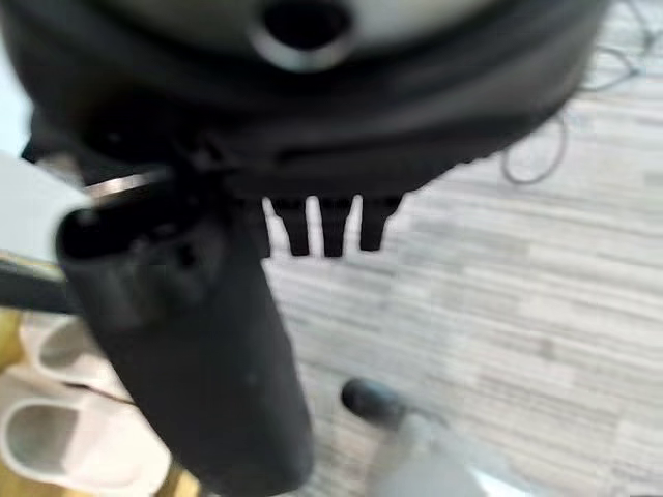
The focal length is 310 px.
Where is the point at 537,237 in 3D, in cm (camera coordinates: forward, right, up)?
(54.5, 35.9, 3.5)

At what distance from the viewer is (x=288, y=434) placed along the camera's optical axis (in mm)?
74

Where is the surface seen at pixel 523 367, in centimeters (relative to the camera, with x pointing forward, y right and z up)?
(49.9, 30.7, -17.6)

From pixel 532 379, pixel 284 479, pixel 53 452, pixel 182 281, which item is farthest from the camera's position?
pixel 532 379

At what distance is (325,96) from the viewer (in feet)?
0.16

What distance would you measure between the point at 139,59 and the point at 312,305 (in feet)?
1.90

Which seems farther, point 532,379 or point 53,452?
point 532,379

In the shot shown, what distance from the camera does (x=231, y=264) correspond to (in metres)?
0.06

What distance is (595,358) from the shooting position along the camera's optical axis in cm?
48.1

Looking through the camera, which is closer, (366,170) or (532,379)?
(366,170)

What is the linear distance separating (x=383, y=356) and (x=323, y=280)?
0.18 m

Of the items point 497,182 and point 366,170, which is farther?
point 497,182

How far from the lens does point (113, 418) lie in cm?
32.2

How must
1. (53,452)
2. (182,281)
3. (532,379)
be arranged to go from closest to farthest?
(182,281) → (53,452) → (532,379)

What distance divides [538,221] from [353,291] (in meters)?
0.35

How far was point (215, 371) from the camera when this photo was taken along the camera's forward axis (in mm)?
60

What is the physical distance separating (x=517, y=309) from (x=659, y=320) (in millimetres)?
202

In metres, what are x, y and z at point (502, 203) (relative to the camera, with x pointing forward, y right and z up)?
(0.575, 0.315, 0.100)

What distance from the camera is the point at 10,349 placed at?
347 mm

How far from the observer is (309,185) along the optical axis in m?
0.06

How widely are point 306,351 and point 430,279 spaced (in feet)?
0.88

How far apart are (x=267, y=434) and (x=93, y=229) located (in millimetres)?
55

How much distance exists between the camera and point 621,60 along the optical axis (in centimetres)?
57.5
